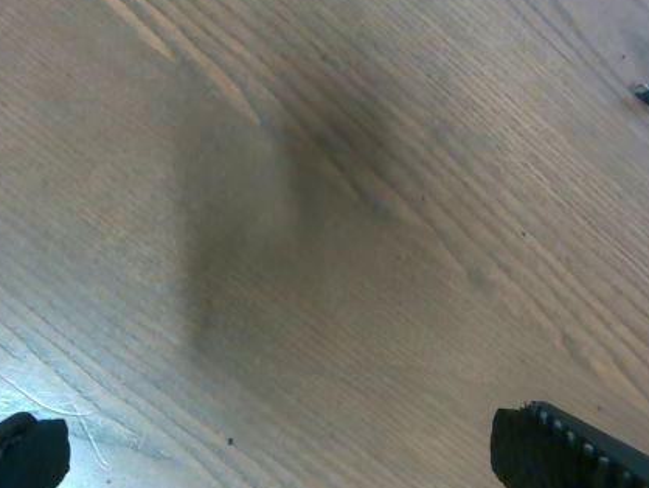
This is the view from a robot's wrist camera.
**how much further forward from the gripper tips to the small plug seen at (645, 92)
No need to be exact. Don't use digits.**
thirty-two centimetres

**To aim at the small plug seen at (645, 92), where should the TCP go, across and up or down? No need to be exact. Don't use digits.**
right: twenty-eight centimetres, up: two centimetres

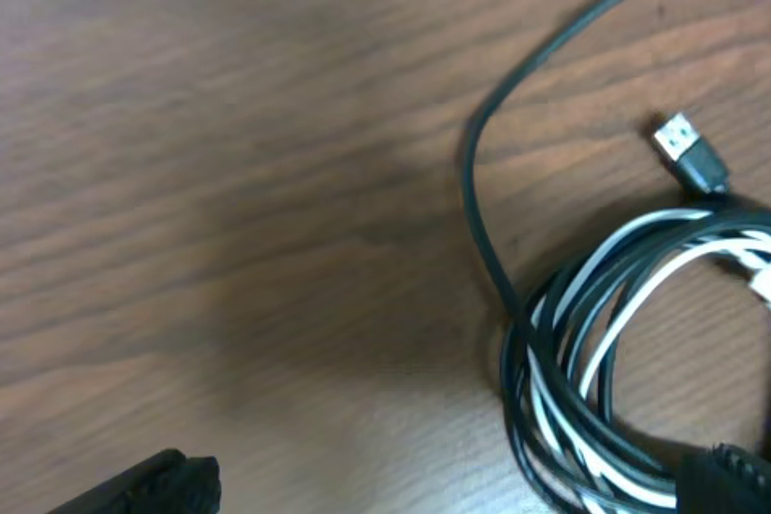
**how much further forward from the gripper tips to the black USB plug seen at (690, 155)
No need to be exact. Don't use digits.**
twelve centimetres

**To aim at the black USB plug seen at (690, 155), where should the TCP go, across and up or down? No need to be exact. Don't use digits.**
right: nine centimetres, up: three centimetres

